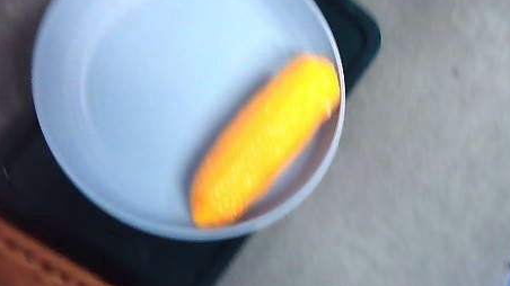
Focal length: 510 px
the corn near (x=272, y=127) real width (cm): 5
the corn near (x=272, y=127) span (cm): 14
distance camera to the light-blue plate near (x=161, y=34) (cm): 37
